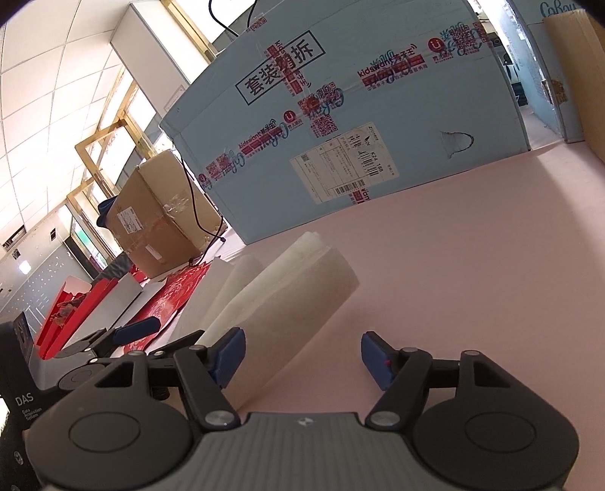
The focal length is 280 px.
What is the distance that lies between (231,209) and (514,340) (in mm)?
442

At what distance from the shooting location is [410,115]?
0.862 feet

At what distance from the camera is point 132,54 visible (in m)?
1.495

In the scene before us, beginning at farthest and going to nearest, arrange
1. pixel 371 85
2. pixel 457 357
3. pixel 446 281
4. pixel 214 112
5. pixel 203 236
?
pixel 203 236 > pixel 214 112 > pixel 371 85 > pixel 446 281 > pixel 457 357

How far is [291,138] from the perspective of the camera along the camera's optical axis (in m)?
0.343

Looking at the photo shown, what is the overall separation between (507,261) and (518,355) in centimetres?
7.3

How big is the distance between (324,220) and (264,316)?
25.8 cm

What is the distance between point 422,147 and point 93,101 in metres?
3.561

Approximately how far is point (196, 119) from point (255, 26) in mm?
176

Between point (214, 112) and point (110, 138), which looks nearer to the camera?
point (214, 112)

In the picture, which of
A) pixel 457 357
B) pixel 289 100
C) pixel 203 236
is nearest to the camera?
pixel 457 357

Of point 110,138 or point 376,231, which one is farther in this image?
point 110,138

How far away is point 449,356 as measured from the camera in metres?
0.132

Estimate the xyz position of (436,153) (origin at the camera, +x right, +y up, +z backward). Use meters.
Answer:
(0.151, 0.131, -0.278)

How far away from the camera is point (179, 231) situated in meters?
0.654

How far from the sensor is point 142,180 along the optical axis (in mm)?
586

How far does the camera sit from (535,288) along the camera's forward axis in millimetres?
123

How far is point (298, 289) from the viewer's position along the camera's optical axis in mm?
155

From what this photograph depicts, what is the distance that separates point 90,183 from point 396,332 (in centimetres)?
514.1

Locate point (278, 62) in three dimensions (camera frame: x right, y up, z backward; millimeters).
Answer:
(-30, 249, -277)

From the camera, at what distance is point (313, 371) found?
0.586ft

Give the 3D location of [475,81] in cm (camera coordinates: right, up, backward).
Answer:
(17.7, 19.2, -20.3)

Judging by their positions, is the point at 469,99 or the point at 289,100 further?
the point at 289,100
